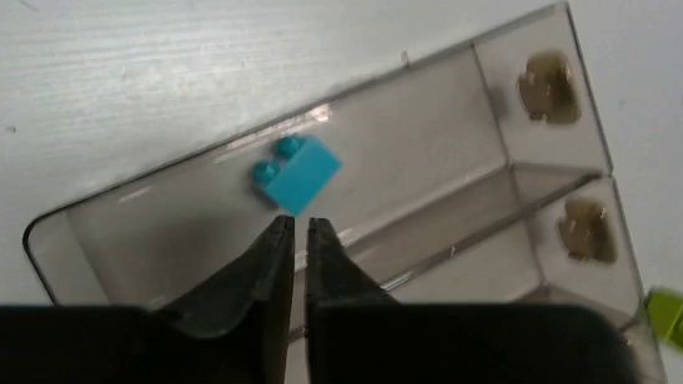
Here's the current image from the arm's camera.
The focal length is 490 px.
Prompt: Suppose the lime-green brick at pixel [679, 321] and the cyan square lego at pixel [310, 168] swapped spots. In the image, which side of the cyan square lego at pixel [310, 168] would the lime-green brick at pixel [679, 321] then be on: left or right?
A. right B. left
Response: B.

Prompt: Someone told to hand over the left one of the cyan square lego at pixel [310, 168] and the lime-green brick at pixel [679, 321], as seen in this photo, gives the cyan square lego at pixel [310, 168]. Was that wrong?
A. yes B. no
Response: B.

Prompt: If the camera faces along -z, as in OpenGL, which would have the smaller z coordinate, the cyan square lego at pixel [310, 168] or the lime-green brick at pixel [679, 321]?
A. the lime-green brick B. the cyan square lego
Response: A.

